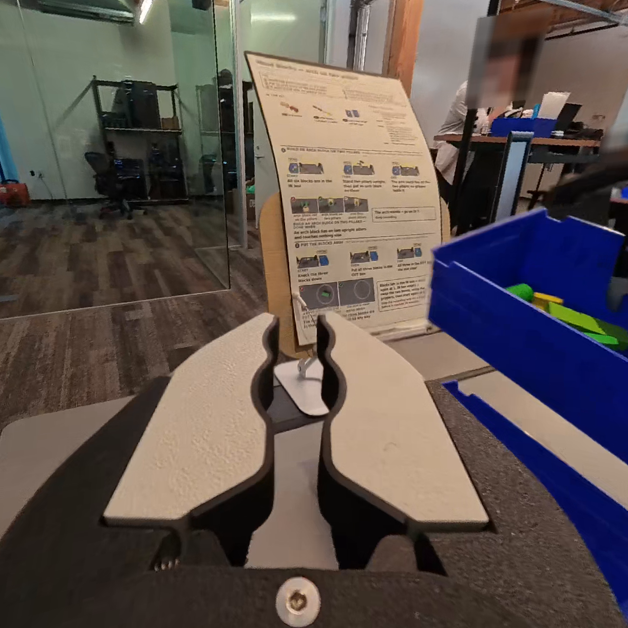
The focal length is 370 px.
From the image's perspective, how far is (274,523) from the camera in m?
0.42

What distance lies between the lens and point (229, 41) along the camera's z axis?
143.29 inches

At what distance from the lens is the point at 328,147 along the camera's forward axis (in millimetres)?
569

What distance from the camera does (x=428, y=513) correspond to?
0.207 feet

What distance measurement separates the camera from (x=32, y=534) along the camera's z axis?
0.06 meters

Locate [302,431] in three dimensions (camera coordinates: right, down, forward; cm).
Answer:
(-2.0, 18.9, 57.4)

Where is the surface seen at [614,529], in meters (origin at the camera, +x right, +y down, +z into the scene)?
(0.301, 0.219, 0.371)

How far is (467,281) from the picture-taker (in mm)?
396

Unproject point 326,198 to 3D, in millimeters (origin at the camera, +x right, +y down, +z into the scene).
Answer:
(16, -162, 553)

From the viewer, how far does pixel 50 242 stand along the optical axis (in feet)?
13.58

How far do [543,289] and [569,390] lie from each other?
0.818 feet

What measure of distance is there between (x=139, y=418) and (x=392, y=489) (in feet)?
0.18

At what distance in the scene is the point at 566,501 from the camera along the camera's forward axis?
409 mm

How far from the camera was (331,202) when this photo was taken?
557 millimetres
